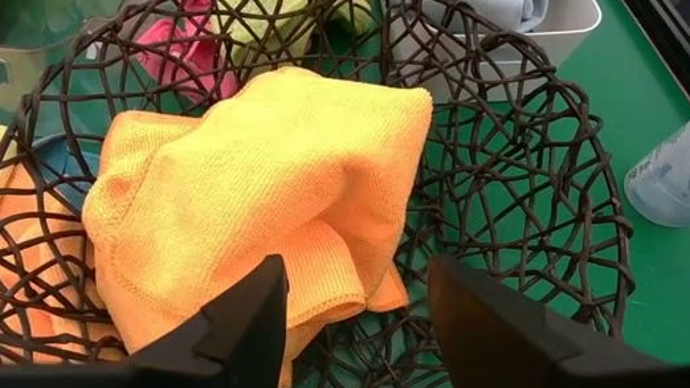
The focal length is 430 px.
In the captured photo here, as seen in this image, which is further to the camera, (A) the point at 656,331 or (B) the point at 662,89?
(B) the point at 662,89

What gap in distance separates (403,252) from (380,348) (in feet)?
0.228

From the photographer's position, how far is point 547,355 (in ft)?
0.204

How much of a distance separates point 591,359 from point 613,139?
388mm

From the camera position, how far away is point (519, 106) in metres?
0.279

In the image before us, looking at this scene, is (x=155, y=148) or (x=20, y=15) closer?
(x=155, y=148)

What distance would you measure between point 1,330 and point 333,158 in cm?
16.5

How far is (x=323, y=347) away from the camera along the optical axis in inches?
10.57

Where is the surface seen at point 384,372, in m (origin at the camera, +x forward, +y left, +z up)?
(0.264, -0.024, -0.110)

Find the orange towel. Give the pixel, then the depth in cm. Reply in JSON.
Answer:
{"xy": [264, 183], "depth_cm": 17.8}

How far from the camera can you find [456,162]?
0.325m

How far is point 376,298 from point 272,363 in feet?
0.613

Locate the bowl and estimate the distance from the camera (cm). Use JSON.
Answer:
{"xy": [515, 158], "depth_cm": 29.0}

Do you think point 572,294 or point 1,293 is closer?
point 1,293

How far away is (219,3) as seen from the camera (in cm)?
28.5

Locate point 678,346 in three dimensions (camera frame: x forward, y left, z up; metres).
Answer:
(0.302, -0.225, -0.103)

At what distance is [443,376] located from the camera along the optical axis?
27.0cm

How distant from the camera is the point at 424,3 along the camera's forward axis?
28.9cm

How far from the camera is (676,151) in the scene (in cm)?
30.9
